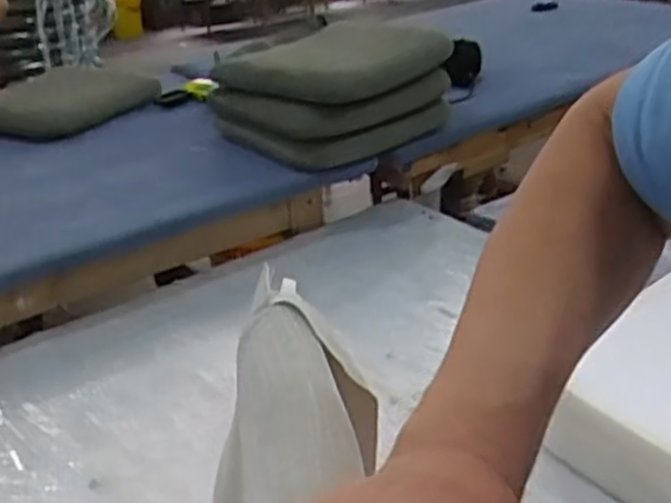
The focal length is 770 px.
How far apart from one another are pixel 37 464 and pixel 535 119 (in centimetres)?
143.5

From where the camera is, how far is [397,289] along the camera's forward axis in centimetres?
137.0

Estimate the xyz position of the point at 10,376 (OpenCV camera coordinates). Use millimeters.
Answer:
(-526, 203, 1226)

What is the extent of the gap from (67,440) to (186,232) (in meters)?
0.474

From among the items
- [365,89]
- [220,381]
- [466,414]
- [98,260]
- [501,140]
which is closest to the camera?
[466,414]

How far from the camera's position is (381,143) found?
1.603 m

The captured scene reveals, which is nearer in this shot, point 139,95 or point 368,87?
point 368,87

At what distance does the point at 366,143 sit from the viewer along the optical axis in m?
1.582

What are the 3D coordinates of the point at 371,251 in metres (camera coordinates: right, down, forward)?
(0.070, 0.001, 1.482)

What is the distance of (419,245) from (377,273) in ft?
0.436

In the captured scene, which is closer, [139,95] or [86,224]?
[86,224]

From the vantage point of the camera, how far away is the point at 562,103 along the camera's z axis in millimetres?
2104

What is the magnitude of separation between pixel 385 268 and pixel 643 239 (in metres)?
0.995

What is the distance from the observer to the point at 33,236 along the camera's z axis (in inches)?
55.54

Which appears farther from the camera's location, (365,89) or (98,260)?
(365,89)

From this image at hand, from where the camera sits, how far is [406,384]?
1.192 m

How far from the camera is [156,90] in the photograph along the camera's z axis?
2.009m

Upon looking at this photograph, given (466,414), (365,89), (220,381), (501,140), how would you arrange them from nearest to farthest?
(466,414), (220,381), (365,89), (501,140)

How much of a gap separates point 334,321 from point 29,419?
0.502 meters

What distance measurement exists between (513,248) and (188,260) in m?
1.135

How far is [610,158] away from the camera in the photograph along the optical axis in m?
0.419

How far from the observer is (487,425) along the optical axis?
363mm

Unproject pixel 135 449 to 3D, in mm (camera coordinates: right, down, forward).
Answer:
(-282, 279, 1072)
